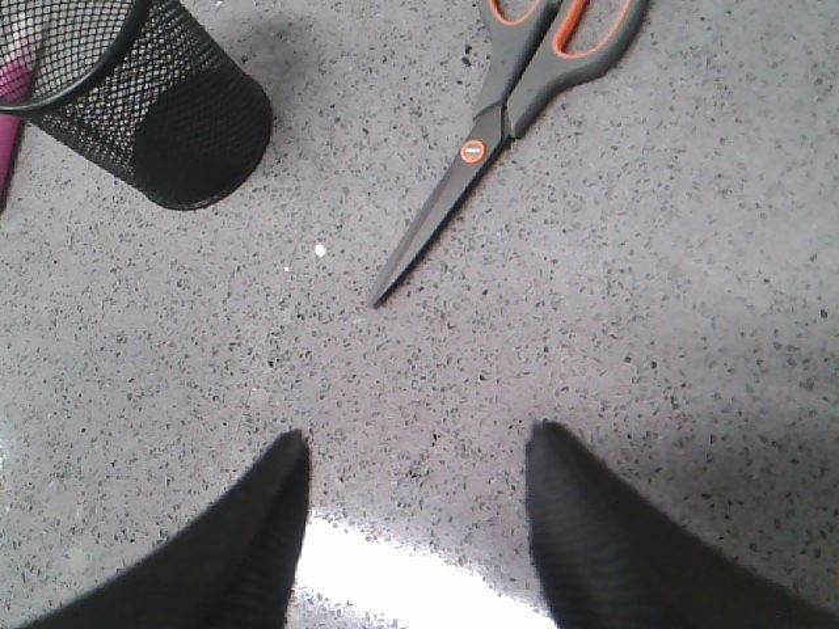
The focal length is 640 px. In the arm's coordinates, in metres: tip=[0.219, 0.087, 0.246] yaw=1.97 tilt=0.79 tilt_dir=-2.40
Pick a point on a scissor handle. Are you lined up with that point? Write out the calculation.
Scissor handle: at (555, 71)
Where the gripper would land if lowered vertically: (545, 511)
Gap right in the picture ≈ 0.023 m
Gap up in the picture ≈ 0.176 m
Picture right, in the arm's axes = (cos(yaw), sin(yaw)) = (cos(1.97), sin(1.97)) = (-0.389, 0.921)
Picture up, in the arm's axes = (-sin(yaw), cos(yaw)) = (-0.921, -0.389)
Move = gap right × picture right + gap up × picture up = 0.023 × (-0.389, 0.921) + 0.176 × (-0.921, -0.389) = (-0.171, -0.047) m
Goal = tip + move = (0.219, 0.087) + (-0.171, -0.047) = (0.048, 0.040) m
Length of the move = √((-0.171)² + (-0.047)²) = 0.177 m
Lined up (within 0.02 m)? 0.177 ≥ 0.02, so no
